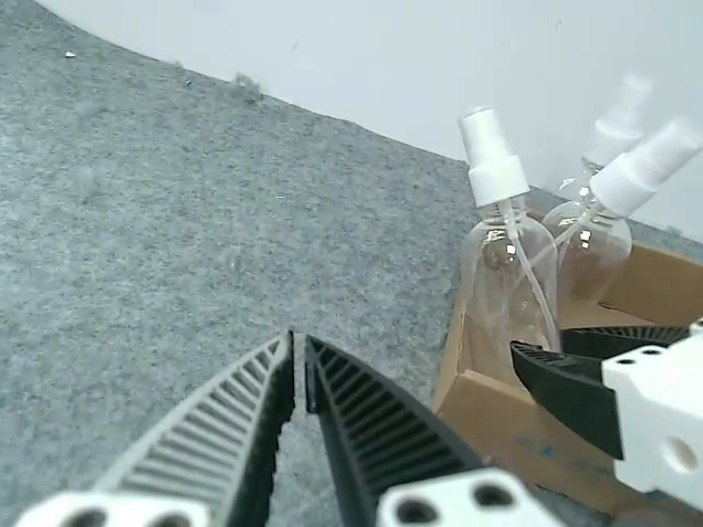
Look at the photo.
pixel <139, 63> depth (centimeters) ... 45.6
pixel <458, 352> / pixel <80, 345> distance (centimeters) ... 17.1
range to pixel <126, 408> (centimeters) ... 21.0
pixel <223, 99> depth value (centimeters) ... 44.0
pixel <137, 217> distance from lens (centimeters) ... 30.2
